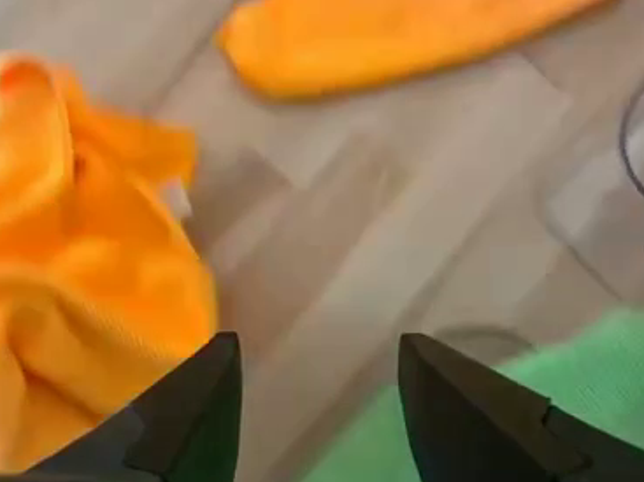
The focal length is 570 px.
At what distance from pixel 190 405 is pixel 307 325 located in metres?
0.25

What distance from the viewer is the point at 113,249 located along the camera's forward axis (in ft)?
0.84

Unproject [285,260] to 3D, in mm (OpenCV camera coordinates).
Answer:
(-22, 11, 322)

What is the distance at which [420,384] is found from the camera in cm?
9.5

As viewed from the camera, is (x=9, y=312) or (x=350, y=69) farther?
(x=350, y=69)

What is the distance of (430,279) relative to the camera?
32.6 cm

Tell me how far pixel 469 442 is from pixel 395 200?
0.26m

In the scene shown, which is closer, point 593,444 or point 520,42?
point 593,444

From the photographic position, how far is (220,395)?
0.08 meters

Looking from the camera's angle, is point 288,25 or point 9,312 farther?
point 288,25

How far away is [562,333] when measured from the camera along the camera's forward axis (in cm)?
32.8

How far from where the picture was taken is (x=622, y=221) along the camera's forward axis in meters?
0.34

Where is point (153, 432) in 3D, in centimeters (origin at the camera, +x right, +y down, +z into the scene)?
(-2.0, 2.3, 6.5)

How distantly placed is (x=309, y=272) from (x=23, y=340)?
15.4 cm

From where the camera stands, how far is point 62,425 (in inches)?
9.13

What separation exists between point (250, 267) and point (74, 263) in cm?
10.3

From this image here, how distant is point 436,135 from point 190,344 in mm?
183

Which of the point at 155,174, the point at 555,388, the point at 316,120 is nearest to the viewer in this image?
the point at 555,388

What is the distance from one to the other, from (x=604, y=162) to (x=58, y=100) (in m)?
0.29

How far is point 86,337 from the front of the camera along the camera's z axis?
239mm

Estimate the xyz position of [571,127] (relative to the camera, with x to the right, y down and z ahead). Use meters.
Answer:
(0.141, -0.065, 0.340)

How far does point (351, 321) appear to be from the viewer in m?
0.32

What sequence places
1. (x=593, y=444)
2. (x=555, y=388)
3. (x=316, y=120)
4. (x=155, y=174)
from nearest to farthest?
(x=593, y=444) < (x=555, y=388) < (x=155, y=174) < (x=316, y=120)
